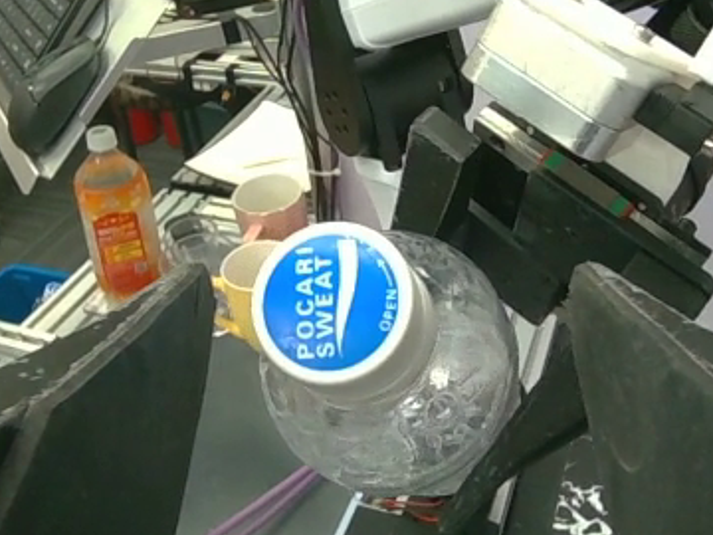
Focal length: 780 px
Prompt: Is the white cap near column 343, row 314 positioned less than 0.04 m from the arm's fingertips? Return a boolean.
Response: True

